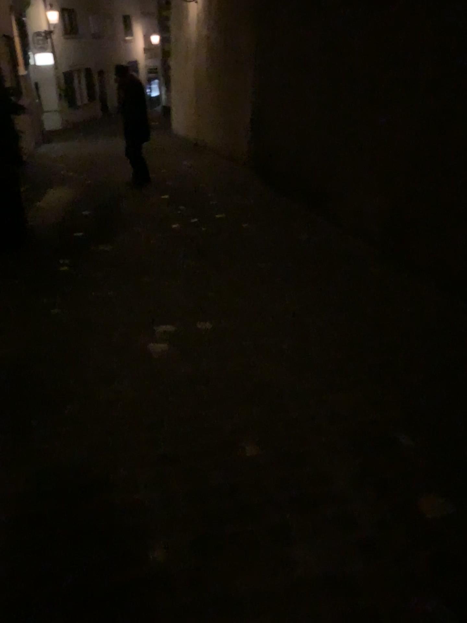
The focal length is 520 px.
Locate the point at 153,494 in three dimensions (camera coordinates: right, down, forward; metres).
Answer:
(-0.27, 0.65, 1.78)

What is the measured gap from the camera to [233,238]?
4684 millimetres

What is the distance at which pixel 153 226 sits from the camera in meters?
4.95

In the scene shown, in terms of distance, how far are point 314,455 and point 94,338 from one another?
58.6 inches

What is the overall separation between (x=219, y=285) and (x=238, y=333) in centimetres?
78

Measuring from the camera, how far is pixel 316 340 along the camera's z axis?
2816 mm

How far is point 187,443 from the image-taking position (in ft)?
6.73

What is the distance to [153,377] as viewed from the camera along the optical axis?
99.3 inches

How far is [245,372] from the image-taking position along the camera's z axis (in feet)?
8.38

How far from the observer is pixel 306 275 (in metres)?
3.74

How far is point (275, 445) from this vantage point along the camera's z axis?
2035mm

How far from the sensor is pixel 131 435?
209cm

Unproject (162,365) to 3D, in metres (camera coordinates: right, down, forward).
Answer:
(-0.35, 0.31, 2.63)

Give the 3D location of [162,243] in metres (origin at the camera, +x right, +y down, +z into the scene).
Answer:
(-0.61, -0.54, 4.52)
